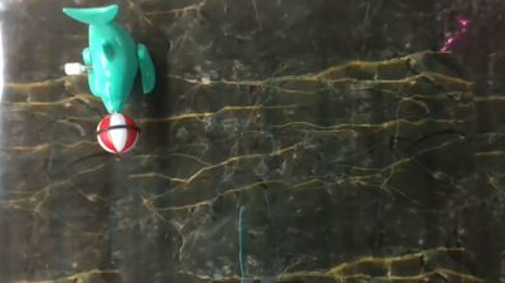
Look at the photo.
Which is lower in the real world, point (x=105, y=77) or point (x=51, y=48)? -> point (x=51, y=48)
